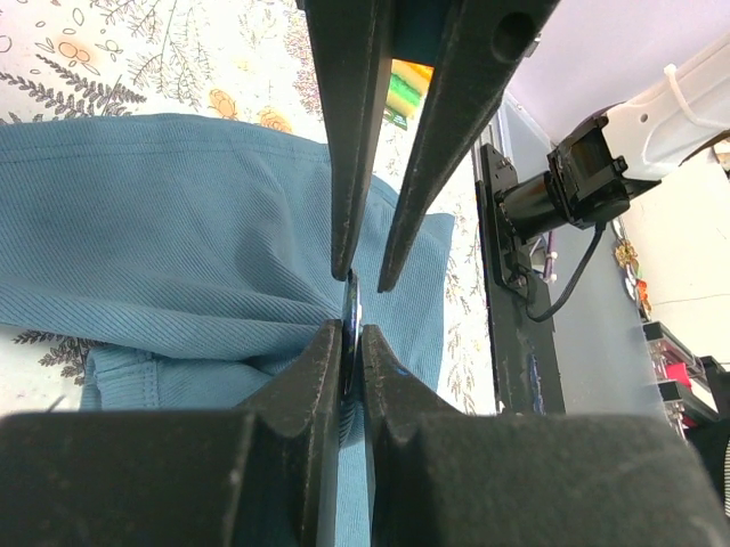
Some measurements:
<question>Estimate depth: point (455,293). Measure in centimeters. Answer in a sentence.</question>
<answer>The estimated depth of point (455,293) from the camera is 39.0 cm.</answer>
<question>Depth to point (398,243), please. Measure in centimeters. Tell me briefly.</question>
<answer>Along the camera's viewing axis, point (398,243) is 12.8 cm out.</answer>
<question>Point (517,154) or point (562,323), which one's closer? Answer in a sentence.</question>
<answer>In the comparison between point (562,323) and point (517,154), the closer to the camera is point (562,323).</answer>
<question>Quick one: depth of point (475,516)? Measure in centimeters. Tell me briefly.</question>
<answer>The camera depth at point (475,516) is 3.1 cm.</answer>
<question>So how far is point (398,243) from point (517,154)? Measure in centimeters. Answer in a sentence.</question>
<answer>The direct distance between point (398,243) and point (517,154) works out to 56.7 cm.</answer>
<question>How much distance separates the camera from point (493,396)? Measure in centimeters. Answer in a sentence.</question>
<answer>From where the picture was taken, point (493,396) is about 37.6 cm away.</answer>
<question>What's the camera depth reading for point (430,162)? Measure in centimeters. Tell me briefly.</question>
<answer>Looking through the camera, point (430,162) is about 11.2 cm away.</answer>
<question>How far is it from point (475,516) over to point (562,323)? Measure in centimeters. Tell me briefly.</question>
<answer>From point (475,516) to point (562,323) it is 56.1 cm.</answer>
